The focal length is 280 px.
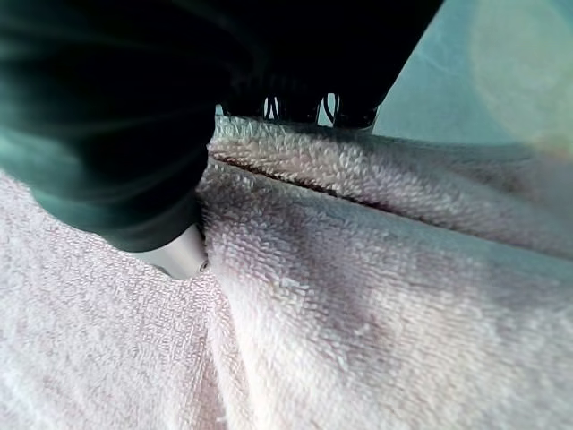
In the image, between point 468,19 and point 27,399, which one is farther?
point 468,19

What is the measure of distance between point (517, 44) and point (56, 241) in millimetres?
234

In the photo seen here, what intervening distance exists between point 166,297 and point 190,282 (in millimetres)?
11

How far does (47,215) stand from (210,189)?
7.3 centimetres

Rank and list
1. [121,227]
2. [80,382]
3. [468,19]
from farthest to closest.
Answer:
[468,19], [80,382], [121,227]

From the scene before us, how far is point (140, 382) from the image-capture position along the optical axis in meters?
0.10

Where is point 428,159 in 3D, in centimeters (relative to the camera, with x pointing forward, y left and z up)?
(9.2, -5.0, 2.3)

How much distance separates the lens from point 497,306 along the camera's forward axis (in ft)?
0.29

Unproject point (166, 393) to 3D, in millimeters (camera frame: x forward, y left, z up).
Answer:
(99, 37, -58)

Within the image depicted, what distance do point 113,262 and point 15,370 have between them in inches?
2.17

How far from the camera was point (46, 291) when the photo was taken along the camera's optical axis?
10.8cm

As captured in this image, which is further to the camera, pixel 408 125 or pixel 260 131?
pixel 408 125

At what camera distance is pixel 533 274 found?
8.8 cm

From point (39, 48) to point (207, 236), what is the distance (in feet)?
0.20

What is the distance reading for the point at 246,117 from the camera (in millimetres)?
87

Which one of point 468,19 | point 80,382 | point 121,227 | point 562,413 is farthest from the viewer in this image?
point 468,19

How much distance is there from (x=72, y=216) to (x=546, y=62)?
0.21 metres

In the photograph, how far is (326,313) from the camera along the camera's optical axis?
91mm

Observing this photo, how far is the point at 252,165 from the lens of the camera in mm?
90

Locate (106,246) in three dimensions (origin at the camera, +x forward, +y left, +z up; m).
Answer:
(0.108, 0.063, -0.007)

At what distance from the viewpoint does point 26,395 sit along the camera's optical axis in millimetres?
106

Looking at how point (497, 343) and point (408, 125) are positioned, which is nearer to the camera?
point (497, 343)

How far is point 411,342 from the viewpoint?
0.305 ft
